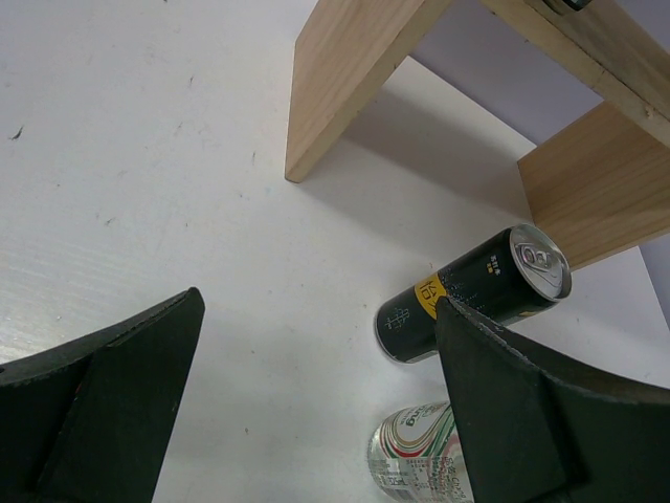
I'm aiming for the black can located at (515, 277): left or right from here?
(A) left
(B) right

(B)

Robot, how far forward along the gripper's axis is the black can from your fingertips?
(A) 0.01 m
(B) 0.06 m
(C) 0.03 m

(B)

